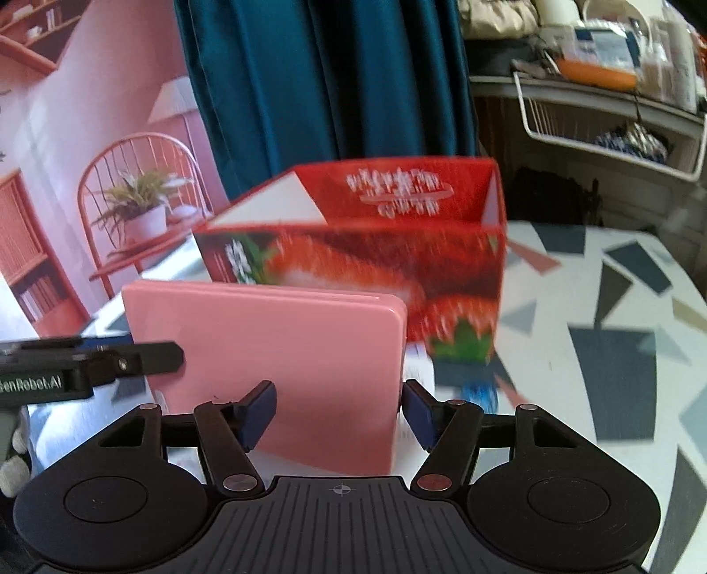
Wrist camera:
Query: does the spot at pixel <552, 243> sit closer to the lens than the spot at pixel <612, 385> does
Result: No
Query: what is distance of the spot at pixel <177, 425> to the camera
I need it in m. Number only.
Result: 0.08
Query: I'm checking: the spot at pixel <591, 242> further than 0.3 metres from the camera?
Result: Yes
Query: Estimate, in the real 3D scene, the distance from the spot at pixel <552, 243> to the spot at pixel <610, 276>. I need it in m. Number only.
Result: 0.11
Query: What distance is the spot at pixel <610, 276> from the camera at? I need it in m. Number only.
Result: 0.33
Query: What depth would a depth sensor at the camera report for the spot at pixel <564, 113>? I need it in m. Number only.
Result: 0.44
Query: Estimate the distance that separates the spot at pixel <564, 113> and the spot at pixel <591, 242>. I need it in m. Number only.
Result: 0.28
